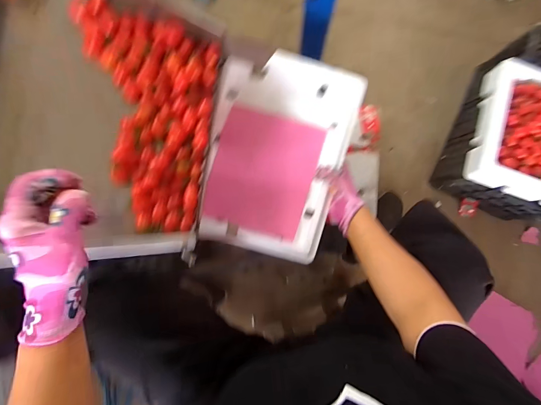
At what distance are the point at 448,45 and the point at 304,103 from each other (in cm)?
56.6

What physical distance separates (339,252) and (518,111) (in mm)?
472

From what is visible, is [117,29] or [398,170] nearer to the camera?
[117,29]

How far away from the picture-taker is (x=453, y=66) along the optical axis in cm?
84.2

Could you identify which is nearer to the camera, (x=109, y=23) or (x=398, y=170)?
(x=109, y=23)

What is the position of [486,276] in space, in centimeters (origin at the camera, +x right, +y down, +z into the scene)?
(32.5, 11.1, 43.3)

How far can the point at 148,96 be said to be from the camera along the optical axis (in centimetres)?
49.1

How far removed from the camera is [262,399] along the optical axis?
519 mm

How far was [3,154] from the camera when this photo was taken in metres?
0.46

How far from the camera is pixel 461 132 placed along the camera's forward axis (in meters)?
0.81

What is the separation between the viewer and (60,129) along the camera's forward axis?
497mm

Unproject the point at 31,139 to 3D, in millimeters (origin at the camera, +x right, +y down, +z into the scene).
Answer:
(-334, -89, 468)

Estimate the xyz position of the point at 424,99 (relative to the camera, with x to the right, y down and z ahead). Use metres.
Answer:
(0.454, -0.301, 0.861)

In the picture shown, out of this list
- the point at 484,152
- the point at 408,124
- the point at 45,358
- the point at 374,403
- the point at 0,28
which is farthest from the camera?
the point at 408,124

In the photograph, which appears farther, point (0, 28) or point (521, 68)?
point (521, 68)

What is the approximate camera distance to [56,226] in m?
0.29

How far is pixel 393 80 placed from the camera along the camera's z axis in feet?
2.91

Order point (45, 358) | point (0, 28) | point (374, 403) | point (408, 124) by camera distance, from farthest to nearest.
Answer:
point (408, 124), point (0, 28), point (45, 358), point (374, 403)

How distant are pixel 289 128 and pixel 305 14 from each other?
9.18 inches

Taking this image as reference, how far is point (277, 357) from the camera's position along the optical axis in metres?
0.54

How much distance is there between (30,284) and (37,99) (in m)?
0.30

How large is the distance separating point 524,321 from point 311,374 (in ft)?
2.23

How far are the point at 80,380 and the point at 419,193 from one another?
832 millimetres
